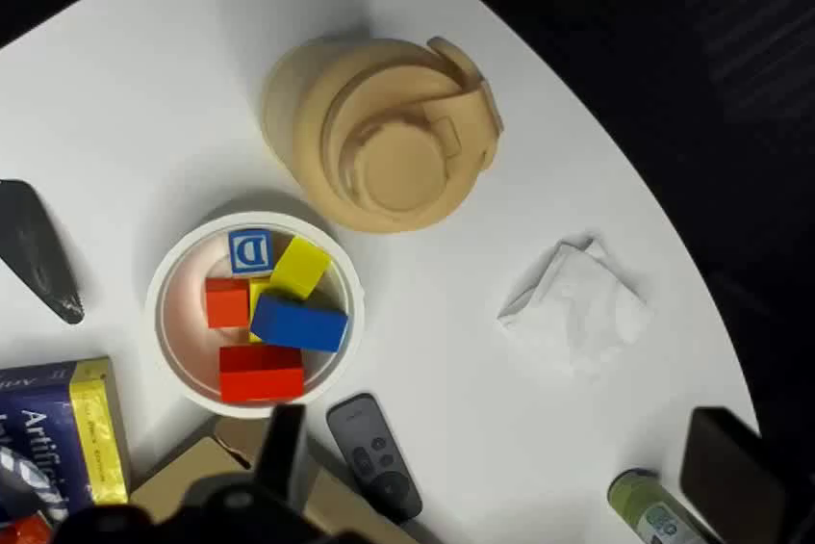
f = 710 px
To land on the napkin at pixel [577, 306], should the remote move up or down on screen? Up
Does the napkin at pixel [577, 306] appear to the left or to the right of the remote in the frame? Right
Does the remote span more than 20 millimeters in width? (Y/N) Y
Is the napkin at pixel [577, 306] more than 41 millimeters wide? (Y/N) Y
